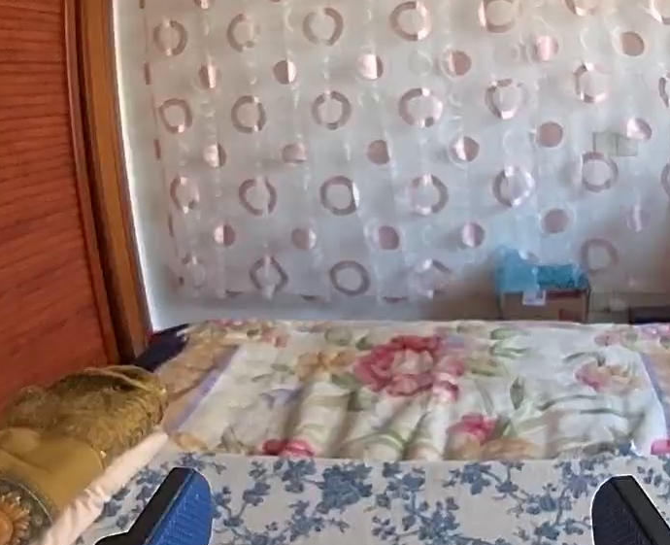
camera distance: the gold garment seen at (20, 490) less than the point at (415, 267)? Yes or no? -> Yes
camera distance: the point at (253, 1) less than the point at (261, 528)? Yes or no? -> No
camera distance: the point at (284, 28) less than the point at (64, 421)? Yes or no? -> No
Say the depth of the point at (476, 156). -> 2.01 meters
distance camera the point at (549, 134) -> 1.92 meters
